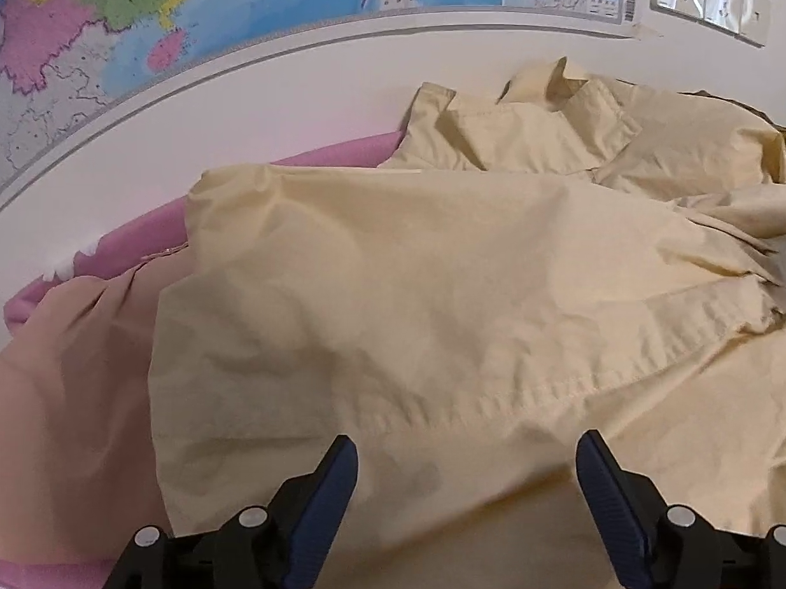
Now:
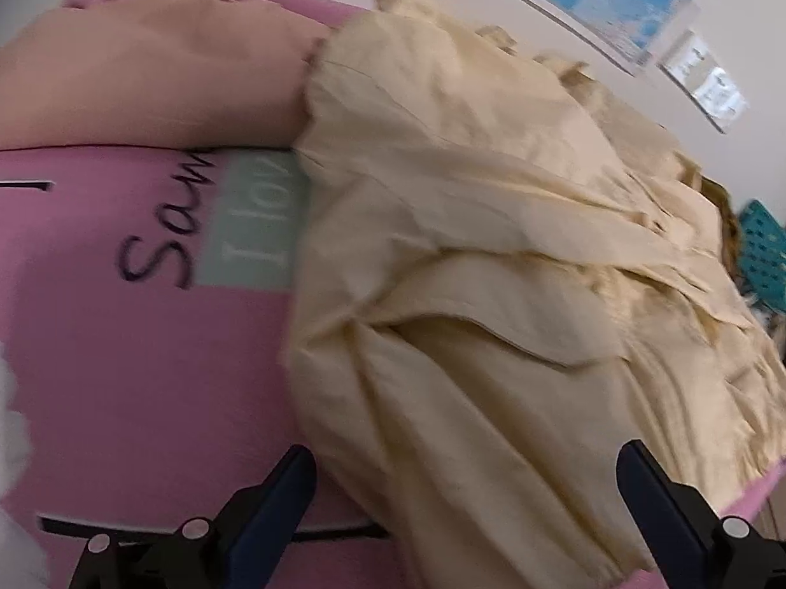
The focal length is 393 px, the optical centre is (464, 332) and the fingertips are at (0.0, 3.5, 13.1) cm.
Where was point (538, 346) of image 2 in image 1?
out of view
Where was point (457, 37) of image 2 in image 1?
[323, 199]
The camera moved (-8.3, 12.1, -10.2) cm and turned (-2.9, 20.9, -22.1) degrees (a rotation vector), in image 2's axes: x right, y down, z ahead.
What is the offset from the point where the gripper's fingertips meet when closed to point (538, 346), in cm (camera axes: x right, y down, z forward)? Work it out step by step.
Same point in image 1: out of view, so can't triangulate
Depth by eye ≈ 13.9 cm
Right of the camera = (x - centre x) · depth / focal length = (538 - 464) · 13.9 / 393 = 2.6 cm
Down from the camera = (y - centre y) · depth / focal length = (346 - 332) · 13.9 / 393 = 0.5 cm
From the fingertips = (right, down, depth) - fingertips = (2.6, 0.5, 13.9) - (0.0, 3.5, 13.1) = (2.6, -3.0, 0.8) cm
Is that point where the fingertips would close? no
